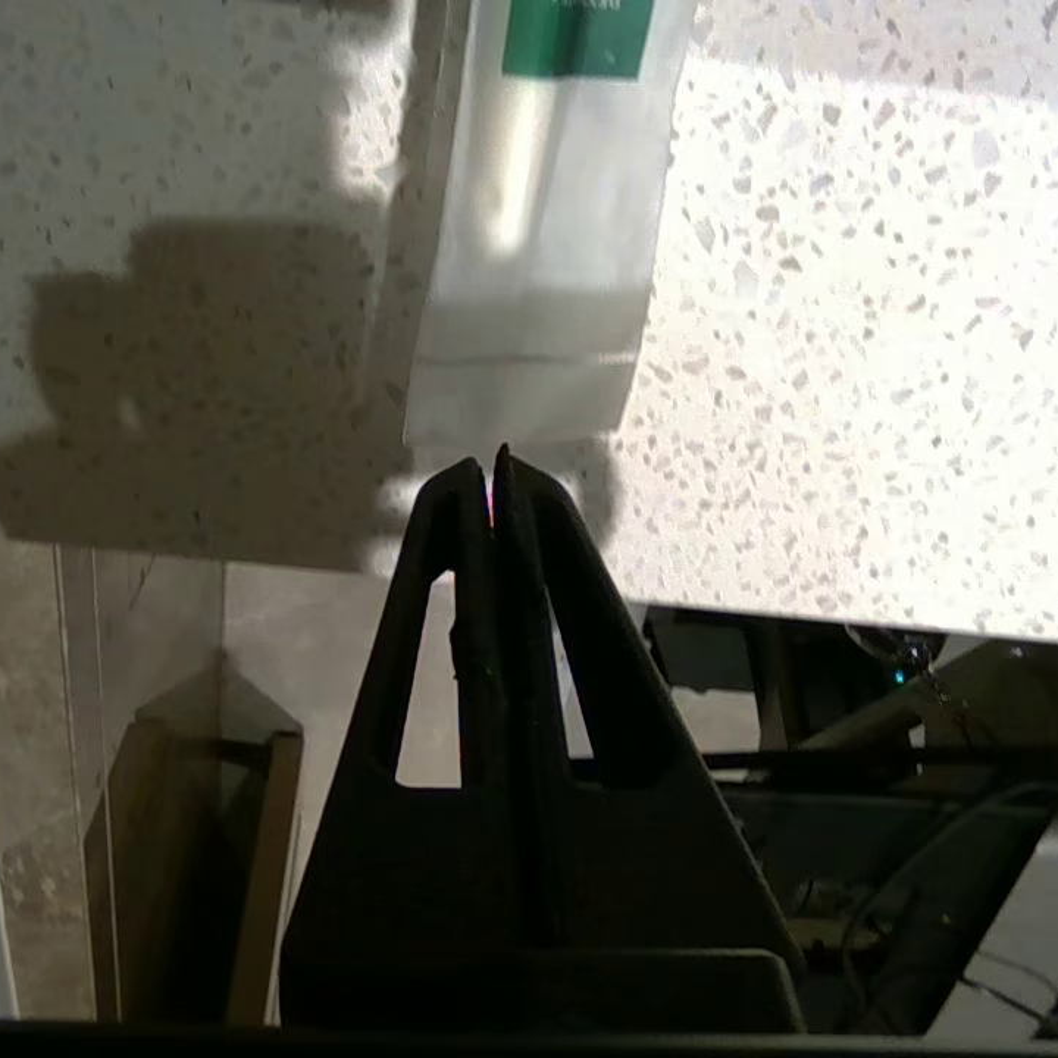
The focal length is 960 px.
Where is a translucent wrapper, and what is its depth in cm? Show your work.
Position in the image: (531, 332)
Endpoints: (445, 204), (655, 239)
Apparent size = √((655 - 445)² + (239 - 204)²) = 213 px
Physical size ≈ 3.5 cm
Distance from the camera = focal length · physical size / apparent size = 960 · 3.5 / 213 = 15.8 cm
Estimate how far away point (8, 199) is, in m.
0.192
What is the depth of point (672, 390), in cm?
21.4
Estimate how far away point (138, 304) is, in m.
0.203
